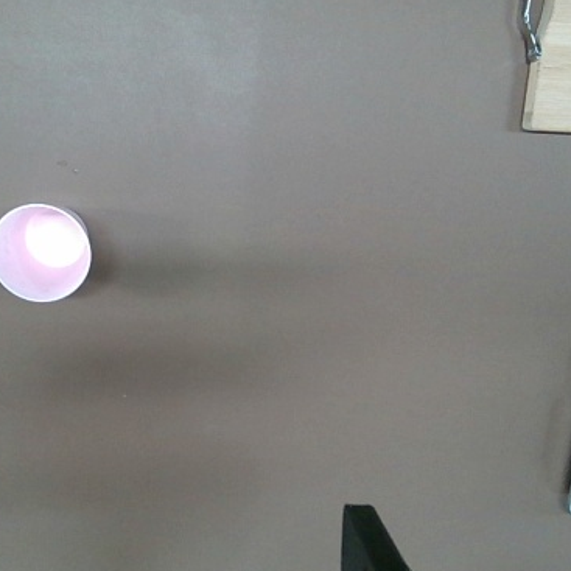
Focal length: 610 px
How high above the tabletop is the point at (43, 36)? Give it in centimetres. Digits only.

0.0

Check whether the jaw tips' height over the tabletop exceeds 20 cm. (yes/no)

yes

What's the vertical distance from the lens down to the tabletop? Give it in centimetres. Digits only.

54.0

